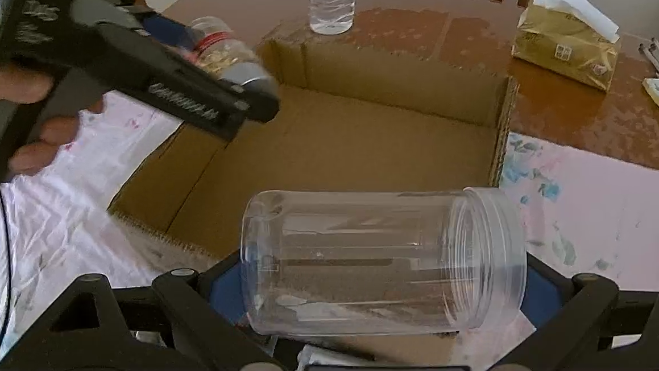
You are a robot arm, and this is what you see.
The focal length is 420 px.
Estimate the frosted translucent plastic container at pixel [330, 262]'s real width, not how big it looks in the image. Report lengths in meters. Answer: 0.042
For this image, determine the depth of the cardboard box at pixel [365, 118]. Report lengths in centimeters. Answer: 41.4
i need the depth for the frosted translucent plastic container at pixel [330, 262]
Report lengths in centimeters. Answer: 11.1
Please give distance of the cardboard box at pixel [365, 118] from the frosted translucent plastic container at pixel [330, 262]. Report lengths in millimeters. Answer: 310
